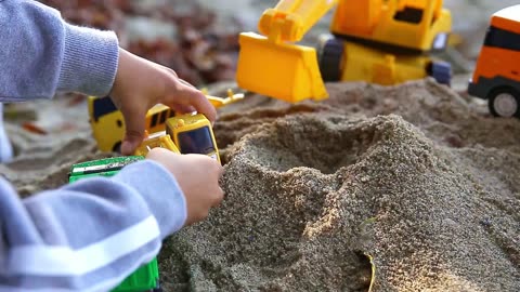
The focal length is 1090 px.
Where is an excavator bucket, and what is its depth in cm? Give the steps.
Pixel: (278, 69)
Endpoints: (239, 53), (326, 91)
Size in the image = sqrt((326 - 239)^2 + (91 - 53)^2) = 95 px
True size ≈ 12.1 cm
Distance = focal length * true size / size in the image = 1090 * 12.1 / 95 = 138.8 cm
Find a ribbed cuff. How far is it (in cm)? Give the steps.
Pixel: (157, 194)
Endpoints: (134, 162), (182, 226)
Size in the image = sqrt((182 - 134)^2 + (226 - 162)^2) = 80 px
True size ≈ 7.4 cm
Distance = focal length * true size / size in the image = 1090 * 7.4 / 80 = 100.8 cm
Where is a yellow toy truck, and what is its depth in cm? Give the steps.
Pixel: (116, 122)
Endpoints: (91, 127), (243, 97)
Size in the image = sqrt((243 - 91)^2 + (127 - 97)^2) = 155 px
True size ≈ 19.8 cm
Distance = focal length * true size / size in the image = 1090 * 19.8 / 155 = 139.2 cm
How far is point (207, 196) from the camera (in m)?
1.068
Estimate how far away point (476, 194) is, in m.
1.186
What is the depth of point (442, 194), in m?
1.147
